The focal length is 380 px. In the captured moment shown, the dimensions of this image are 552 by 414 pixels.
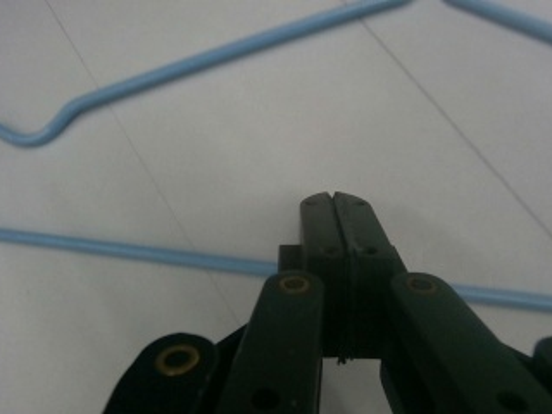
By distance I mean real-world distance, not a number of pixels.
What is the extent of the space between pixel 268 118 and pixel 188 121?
28 mm

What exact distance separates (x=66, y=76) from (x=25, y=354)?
100mm

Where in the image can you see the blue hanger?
(106,249)

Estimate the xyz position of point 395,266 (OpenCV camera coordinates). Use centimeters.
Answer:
(2.4, 1.2, 7.4)

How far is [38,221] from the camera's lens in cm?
13.7

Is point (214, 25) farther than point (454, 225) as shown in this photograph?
Yes

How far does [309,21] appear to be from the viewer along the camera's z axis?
0.433 feet

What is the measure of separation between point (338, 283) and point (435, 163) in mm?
64

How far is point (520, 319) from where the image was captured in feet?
0.340

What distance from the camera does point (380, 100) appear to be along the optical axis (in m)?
0.123

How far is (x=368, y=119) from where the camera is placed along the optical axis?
123 mm

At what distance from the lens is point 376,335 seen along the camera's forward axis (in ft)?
0.244

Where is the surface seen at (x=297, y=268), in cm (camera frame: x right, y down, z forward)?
(0.5, 1.4, 8.4)

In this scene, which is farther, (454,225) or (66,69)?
(66,69)

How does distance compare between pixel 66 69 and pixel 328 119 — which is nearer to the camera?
pixel 328 119

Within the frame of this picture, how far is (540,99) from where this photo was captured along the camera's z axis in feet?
0.374

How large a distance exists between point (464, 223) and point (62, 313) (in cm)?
13.3

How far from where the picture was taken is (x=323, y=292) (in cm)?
6.7
